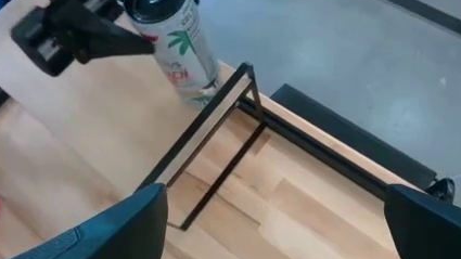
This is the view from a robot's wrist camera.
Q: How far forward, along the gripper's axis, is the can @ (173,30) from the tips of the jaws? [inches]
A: about 9.1 in
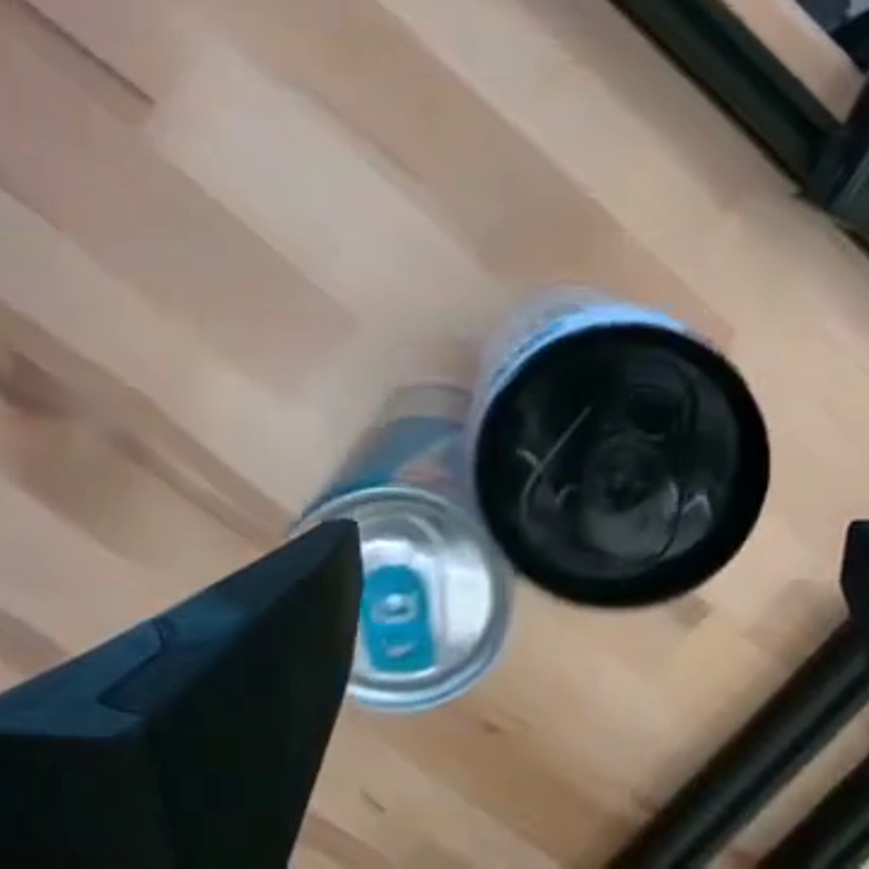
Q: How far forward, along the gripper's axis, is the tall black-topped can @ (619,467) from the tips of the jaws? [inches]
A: about 1.4 in
